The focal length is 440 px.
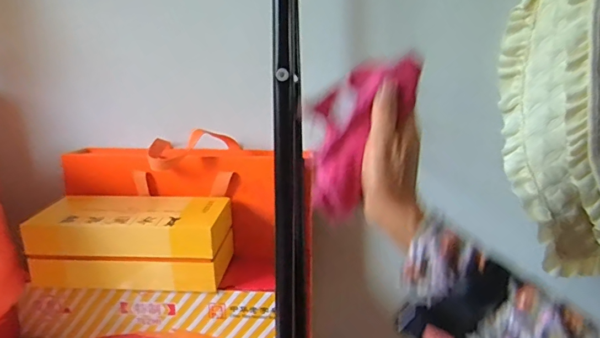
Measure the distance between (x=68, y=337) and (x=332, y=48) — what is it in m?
0.64

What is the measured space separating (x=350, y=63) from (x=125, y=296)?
1.748 ft

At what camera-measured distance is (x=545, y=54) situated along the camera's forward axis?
68.0cm

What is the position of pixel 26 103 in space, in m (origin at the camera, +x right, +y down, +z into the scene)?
(-0.522, -0.125, 0.849)

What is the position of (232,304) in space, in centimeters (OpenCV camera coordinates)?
(-9.9, 19.9, 65.2)

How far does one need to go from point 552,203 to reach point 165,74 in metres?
0.70

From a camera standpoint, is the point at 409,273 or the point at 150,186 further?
the point at 150,186

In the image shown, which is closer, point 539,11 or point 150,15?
point 539,11

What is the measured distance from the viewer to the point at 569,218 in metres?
0.68

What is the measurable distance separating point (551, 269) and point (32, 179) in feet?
3.07

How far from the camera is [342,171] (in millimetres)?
393

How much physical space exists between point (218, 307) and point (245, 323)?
0.05m

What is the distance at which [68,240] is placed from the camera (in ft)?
2.05

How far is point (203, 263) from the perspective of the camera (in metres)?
0.63

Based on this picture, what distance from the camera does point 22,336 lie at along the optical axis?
693 millimetres

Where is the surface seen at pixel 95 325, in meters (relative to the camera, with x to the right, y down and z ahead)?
(-0.312, 0.237, 0.677)

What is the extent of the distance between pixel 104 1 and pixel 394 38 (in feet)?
1.78

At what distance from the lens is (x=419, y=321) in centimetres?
36.4

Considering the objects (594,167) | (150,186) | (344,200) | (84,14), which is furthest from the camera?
(84,14)

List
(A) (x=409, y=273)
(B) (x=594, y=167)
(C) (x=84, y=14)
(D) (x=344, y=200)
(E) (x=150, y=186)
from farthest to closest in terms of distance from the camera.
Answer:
1. (C) (x=84, y=14)
2. (E) (x=150, y=186)
3. (B) (x=594, y=167)
4. (D) (x=344, y=200)
5. (A) (x=409, y=273)

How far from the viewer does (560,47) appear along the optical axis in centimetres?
64.9

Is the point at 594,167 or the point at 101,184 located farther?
the point at 101,184

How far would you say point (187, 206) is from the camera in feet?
2.23
